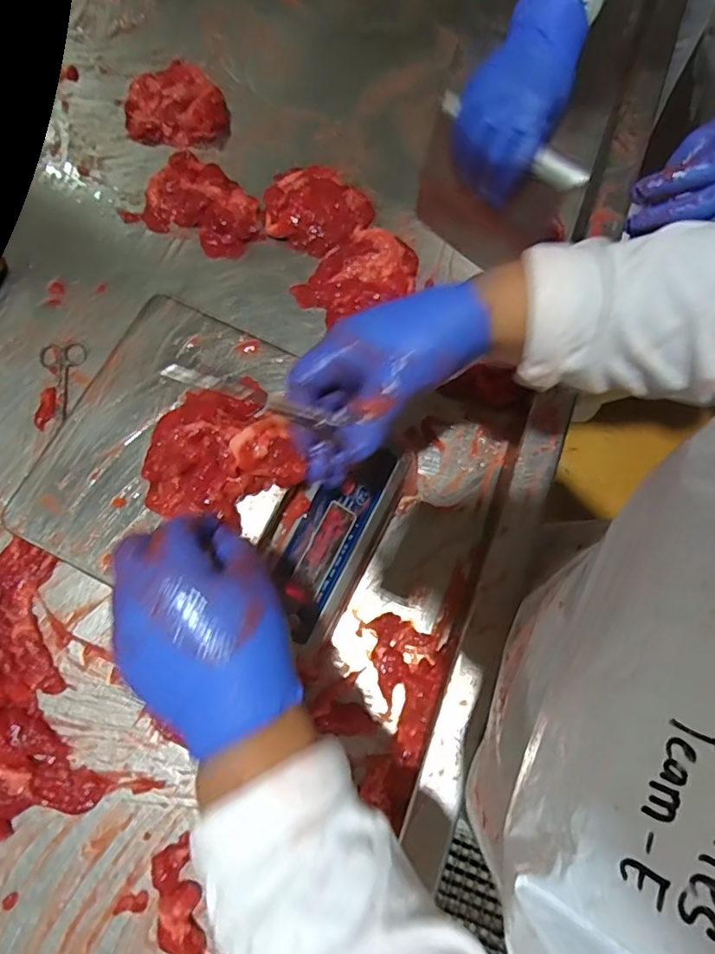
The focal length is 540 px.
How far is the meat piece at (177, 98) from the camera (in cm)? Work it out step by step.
Edge pixels: (124, 111), (229, 111)
Physical size ≈ 13.0 cm
Size in pixels = 229 - 124 = 105 px
Depth = focal length * physical size / size in pixels = 540 * 13.0 / 105 = 66.9 cm
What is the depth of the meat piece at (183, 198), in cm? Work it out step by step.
Edge pixels: (148, 183), (261, 231)
Physical size ≈ 14.1 cm
Size in pixels = sqrt((261 - 148)^2 + (231 - 183)^2) = 123 px
Depth = focal length * physical size / size in pixels = 540 * 14.1 / 123 = 61.9 cm
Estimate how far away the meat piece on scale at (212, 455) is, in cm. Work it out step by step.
Edge pixels: (142, 467), (304, 467)
Physical size ≈ 12.0 cm
Size in pixels = 304 - 142 = 162 px
Depth = focal length * physical size / size in pixels = 540 * 12.0 / 162 = 40.0 cm
